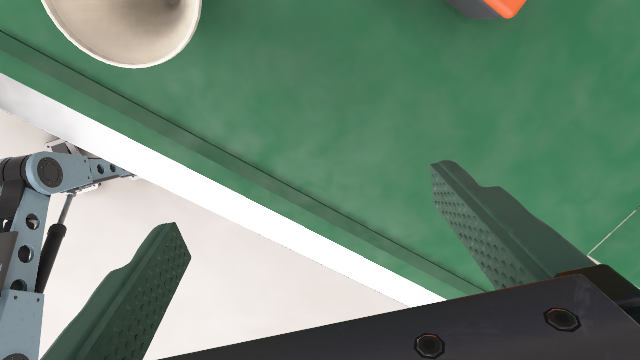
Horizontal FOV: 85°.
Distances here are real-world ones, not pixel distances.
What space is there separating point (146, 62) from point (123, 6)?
0.189ft

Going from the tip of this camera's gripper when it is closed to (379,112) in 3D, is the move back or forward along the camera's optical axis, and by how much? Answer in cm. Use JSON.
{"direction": "forward", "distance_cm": 16.4}

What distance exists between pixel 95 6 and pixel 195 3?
0.068m

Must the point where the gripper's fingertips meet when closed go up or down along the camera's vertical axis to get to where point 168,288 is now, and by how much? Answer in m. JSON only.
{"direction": "down", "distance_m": 0.027}

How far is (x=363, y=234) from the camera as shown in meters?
0.365

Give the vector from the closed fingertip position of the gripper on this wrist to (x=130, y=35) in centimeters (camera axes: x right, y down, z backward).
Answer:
(-11.7, -10.8, -7.4)

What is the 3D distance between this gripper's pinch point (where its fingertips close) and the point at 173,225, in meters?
0.056

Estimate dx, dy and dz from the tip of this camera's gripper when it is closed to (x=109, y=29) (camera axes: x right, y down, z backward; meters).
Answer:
(-0.126, -0.109, -0.067)

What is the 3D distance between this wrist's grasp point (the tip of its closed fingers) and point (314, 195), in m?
0.195

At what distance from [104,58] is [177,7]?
0.089 metres

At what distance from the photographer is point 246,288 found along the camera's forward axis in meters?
1.456

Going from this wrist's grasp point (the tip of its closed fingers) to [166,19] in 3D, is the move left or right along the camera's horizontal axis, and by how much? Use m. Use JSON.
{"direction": "left", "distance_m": 0.104}

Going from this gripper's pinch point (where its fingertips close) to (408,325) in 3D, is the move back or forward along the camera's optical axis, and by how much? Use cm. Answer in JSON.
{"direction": "back", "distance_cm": 9.3}

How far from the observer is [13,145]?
3.821ft

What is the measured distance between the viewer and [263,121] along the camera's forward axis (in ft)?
1.031

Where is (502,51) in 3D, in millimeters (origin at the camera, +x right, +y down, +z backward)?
(157, -111, -300)

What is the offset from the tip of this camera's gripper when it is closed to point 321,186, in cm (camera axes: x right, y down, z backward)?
(0.8, -0.8, -19.2)

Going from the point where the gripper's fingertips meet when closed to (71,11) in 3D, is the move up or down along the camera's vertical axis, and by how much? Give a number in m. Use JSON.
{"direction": "up", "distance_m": 0.112}

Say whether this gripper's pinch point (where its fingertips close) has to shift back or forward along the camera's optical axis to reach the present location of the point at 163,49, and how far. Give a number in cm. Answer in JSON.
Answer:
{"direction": "forward", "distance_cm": 6.3}

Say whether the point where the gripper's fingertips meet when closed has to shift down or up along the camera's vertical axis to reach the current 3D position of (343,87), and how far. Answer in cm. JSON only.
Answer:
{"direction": "up", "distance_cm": 9.5}
